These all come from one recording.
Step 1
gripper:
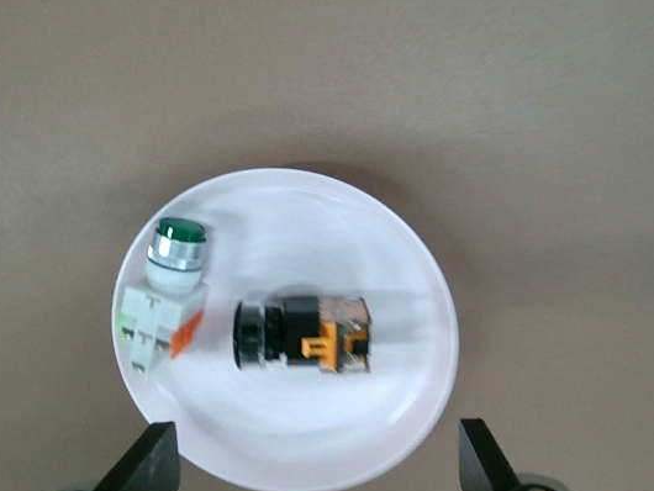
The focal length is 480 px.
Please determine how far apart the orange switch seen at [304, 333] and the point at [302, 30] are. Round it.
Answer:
15 cm
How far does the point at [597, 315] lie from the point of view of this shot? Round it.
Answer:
25 cm
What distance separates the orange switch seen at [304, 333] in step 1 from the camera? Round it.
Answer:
23 cm
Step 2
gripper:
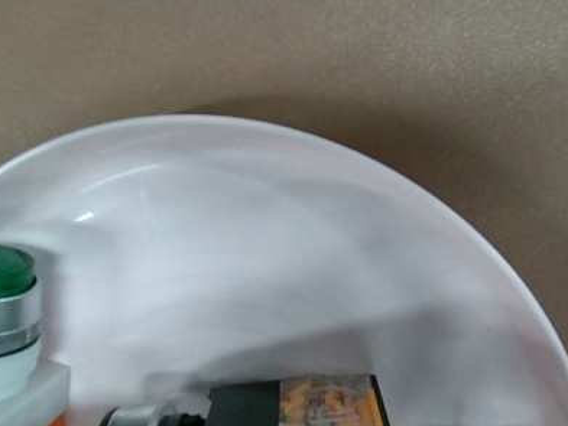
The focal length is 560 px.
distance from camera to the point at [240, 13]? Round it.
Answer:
13 cm
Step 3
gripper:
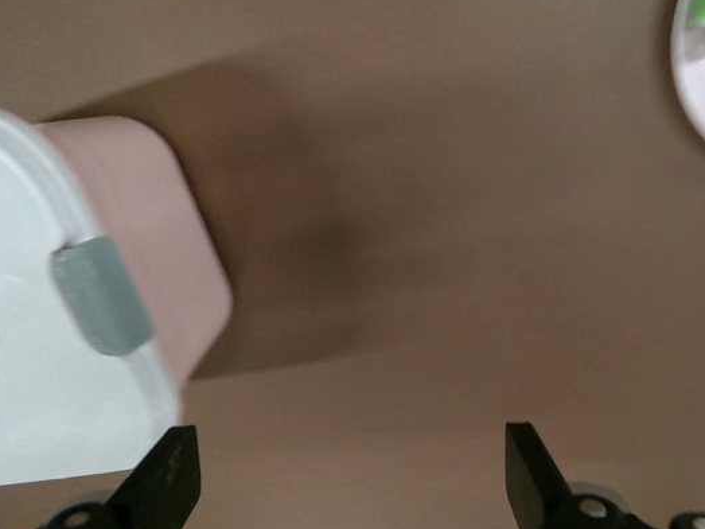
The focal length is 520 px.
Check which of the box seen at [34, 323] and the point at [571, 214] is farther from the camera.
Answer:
the point at [571, 214]
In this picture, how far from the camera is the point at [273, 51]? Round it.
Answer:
37 cm
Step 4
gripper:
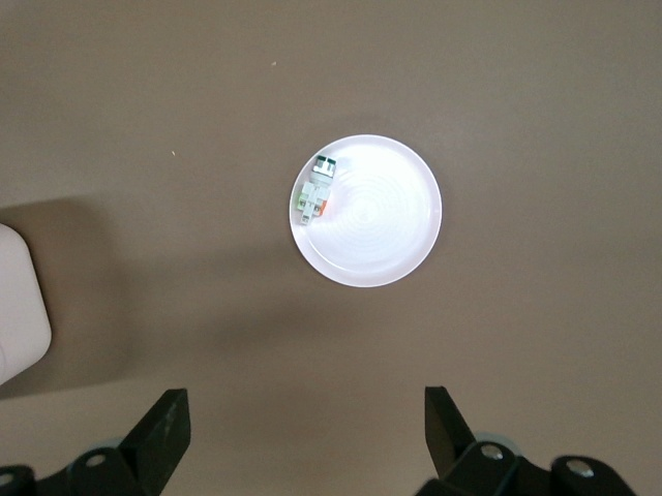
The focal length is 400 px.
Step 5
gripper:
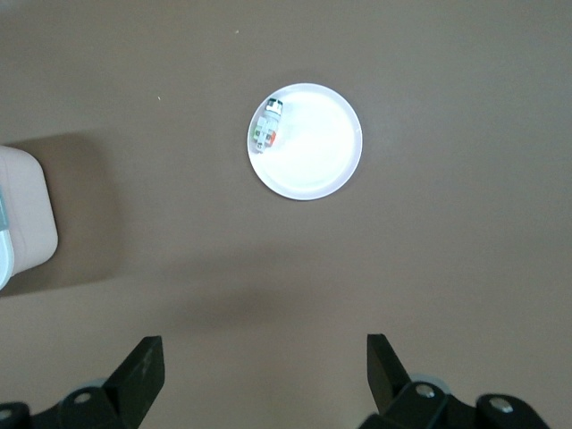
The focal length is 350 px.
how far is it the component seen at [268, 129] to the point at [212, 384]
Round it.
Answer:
45 cm
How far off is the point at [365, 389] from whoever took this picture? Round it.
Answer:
61 cm
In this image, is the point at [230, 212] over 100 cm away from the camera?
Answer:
no
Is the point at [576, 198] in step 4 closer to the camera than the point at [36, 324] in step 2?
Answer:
no
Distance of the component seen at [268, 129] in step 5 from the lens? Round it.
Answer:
54 cm
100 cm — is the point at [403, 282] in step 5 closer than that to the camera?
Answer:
yes
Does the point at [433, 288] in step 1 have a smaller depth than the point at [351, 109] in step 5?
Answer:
yes
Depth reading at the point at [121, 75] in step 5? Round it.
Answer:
57 cm
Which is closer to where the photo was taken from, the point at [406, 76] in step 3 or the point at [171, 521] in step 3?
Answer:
the point at [171, 521] in step 3
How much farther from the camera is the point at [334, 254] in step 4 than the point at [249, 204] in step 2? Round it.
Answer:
37 cm
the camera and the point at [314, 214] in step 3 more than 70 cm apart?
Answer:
no
